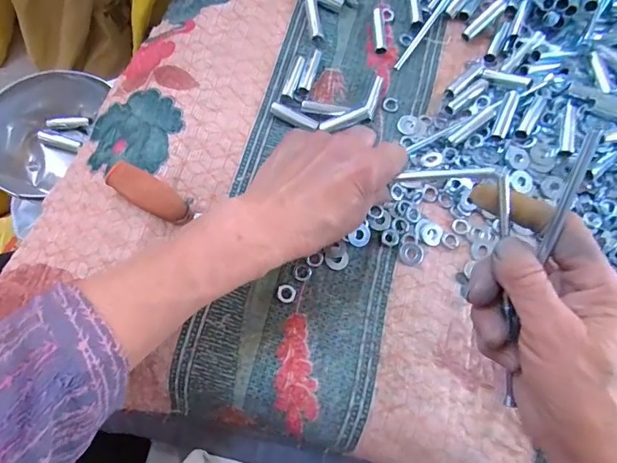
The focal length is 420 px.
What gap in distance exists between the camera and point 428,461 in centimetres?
29.1

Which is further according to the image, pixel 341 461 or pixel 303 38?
pixel 303 38

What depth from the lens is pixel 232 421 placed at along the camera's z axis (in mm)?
326

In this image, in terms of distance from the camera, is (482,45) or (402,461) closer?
(402,461)

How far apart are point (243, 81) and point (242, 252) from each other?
184mm

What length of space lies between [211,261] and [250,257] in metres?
0.024

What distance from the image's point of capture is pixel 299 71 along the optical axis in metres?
0.365

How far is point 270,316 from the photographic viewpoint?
1.014ft

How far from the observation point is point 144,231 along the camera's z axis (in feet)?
1.022

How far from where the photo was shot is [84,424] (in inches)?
8.77

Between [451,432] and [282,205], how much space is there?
0.629ft

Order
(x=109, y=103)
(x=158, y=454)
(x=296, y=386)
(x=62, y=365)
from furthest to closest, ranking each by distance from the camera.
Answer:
(x=109, y=103) → (x=158, y=454) → (x=296, y=386) → (x=62, y=365)

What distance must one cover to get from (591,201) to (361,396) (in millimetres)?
242

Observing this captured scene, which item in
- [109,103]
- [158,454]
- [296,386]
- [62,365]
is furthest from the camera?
[109,103]

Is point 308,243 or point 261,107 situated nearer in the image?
point 308,243

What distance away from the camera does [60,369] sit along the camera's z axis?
0.662 ft

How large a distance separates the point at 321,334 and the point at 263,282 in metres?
0.058

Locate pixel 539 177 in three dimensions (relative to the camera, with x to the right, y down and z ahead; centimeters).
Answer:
(18.5, -4.4, 35.2)

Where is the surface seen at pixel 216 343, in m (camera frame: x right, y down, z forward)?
(-0.066, 0.080, 0.293)

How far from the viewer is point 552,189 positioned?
349mm

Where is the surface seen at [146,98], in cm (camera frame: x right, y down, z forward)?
(-14.4, -11.8, 35.8)

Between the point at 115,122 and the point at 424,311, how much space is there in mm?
306

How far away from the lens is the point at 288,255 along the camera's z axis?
26.2 centimetres
